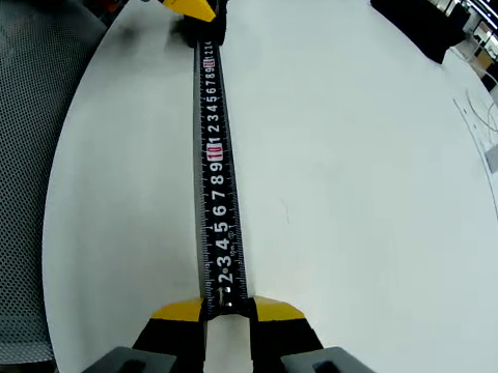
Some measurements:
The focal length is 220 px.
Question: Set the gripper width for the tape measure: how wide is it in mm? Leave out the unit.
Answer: 23

